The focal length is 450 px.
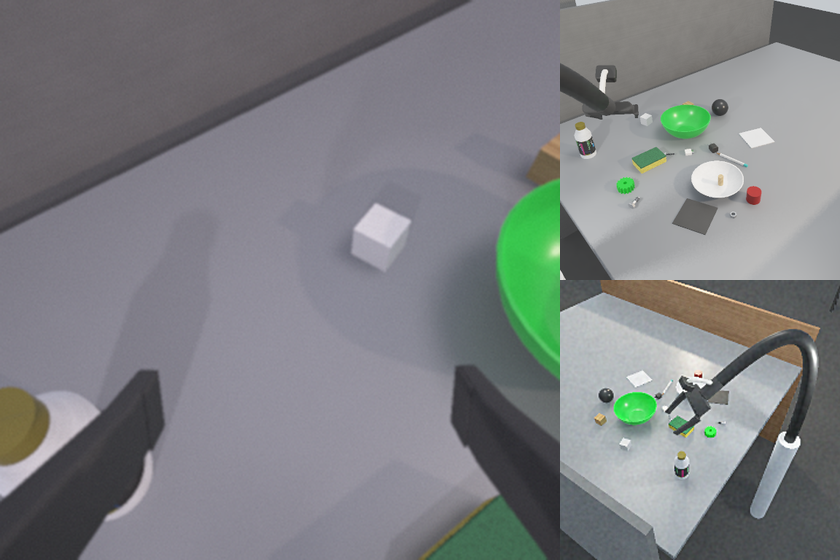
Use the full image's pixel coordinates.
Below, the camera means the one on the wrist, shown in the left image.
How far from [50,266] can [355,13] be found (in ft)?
1.544

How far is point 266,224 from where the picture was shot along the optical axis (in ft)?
1.299

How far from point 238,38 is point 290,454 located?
43.2 centimetres

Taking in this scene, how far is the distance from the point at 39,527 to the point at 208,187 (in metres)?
0.357

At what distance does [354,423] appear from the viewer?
0.974 ft

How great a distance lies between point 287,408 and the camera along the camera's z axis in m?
0.306

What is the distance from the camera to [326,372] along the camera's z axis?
318 millimetres

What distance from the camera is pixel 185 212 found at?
1.347 ft

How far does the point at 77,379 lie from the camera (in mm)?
329

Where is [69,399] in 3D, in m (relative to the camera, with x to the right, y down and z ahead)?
(-0.103, 0.058, 0.224)

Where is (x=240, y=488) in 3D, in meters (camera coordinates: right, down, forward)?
(-0.025, 0.130, 0.281)

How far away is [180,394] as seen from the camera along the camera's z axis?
31.7 cm

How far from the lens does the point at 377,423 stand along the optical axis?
0.970 feet
